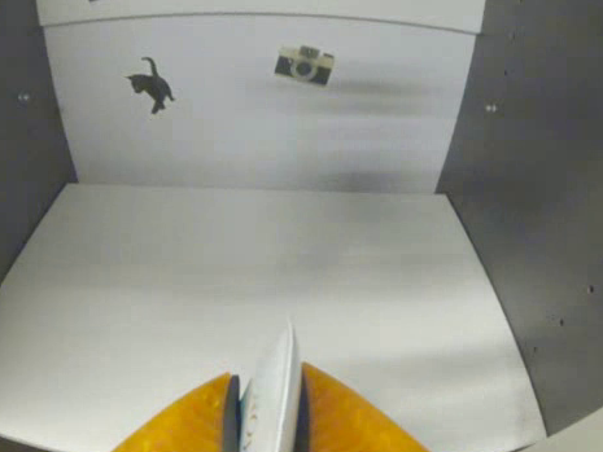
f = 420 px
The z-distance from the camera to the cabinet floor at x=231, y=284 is 26.4 centimetres.
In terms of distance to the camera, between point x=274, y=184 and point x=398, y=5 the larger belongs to point x=274, y=184.
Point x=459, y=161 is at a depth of 33.6 centimetres.
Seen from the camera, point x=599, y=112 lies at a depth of 16.9 centimetres.
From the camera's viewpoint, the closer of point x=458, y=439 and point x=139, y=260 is point x=458, y=439.
